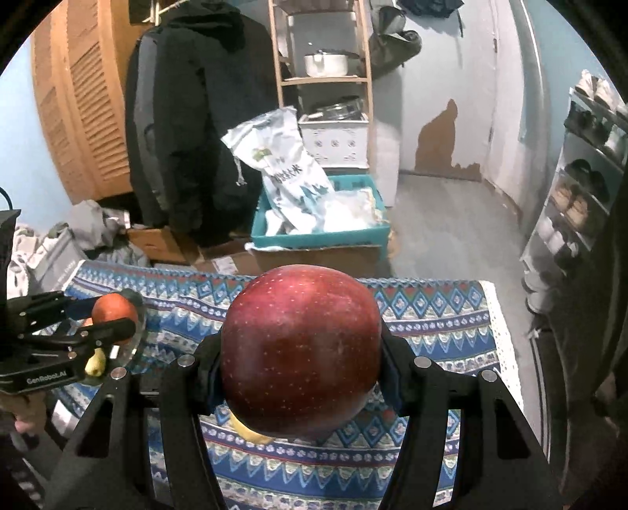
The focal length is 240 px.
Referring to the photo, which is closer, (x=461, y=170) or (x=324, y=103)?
(x=324, y=103)

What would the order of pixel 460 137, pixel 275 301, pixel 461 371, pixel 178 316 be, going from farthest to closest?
pixel 460 137
pixel 178 316
pixel 461 371
pixel 275 301

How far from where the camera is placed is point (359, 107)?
73.3 cm

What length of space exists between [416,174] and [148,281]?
5.472 ft

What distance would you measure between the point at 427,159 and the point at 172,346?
1.717 meters

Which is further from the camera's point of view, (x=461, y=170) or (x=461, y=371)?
(x=461, y=170)

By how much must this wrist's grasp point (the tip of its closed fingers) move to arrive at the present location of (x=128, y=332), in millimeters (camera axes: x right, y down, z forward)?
(-137, 24, 15)

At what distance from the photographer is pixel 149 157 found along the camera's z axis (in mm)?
579

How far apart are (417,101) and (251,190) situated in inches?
48.68

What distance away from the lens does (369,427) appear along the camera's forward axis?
254 millimetres

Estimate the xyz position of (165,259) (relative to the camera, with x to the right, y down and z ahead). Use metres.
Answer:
(-0.653, 0.025, 1.015)

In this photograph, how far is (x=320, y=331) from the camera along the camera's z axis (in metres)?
0.075

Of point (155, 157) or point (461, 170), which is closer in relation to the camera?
point (155, 157)

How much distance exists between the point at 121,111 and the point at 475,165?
2.046m

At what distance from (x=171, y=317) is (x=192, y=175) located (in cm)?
42.6

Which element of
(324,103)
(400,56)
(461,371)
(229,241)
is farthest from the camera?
(229,241)

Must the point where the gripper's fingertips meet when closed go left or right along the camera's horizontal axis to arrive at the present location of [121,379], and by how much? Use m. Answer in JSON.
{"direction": "left", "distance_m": 0.063}

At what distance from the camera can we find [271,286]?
0.281 feet

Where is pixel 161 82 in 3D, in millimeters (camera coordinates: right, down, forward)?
(-385, -464, 448)

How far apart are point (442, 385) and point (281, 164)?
0.634 metres

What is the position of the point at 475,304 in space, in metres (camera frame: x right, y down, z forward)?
(0.289, 0.086, 0.327)

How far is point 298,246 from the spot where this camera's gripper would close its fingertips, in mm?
466

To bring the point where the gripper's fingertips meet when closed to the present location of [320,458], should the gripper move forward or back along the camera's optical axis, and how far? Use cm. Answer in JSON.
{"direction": "forward", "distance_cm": 9.7}

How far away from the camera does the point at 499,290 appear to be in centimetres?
75.4

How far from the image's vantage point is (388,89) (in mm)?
800

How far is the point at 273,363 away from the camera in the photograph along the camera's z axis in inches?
2.77

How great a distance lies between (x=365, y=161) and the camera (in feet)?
2.404
